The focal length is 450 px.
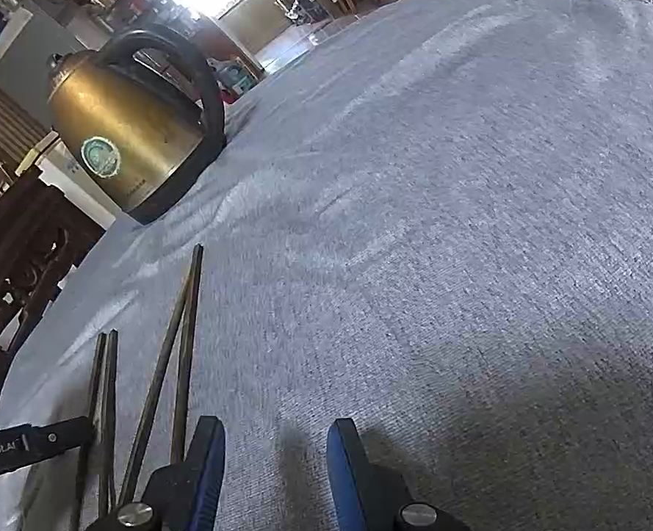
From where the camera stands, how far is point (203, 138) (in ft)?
1.551

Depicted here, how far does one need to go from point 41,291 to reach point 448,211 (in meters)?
0.799

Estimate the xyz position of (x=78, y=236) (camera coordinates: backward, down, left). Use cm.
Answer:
(-90.0, -7.6, 54.7)

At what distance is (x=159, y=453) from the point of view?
0.198 m

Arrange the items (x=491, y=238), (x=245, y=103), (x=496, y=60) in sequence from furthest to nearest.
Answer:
(x=245, y=103) > (x=496, y=60) > (x=491, y=238)

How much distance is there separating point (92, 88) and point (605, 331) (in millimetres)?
493

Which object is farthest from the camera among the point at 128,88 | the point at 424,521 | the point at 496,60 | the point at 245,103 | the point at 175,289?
the point at 245,103

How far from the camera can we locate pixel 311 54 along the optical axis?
1.808ft

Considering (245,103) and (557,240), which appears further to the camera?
(245,103)

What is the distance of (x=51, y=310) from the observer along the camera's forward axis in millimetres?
589

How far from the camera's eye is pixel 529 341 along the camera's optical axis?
125 millimetres

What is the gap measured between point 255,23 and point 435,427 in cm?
485.6

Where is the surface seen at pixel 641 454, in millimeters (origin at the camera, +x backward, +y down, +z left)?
(-83, 42, -78)

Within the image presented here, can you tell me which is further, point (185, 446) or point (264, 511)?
point (185, 446)

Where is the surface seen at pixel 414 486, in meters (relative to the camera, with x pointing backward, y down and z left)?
(-0.116, 0.062, -0.027)

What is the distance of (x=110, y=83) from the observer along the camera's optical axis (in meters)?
0.417

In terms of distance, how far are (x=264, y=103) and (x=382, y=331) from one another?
0.429m

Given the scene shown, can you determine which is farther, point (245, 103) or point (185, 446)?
point (245, 103)

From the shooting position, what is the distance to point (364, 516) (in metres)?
0.079

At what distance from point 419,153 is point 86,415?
0.277 m

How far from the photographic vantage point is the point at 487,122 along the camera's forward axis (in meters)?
0.210

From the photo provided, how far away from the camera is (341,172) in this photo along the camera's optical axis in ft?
0.876

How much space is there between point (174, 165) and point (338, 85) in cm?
19.5
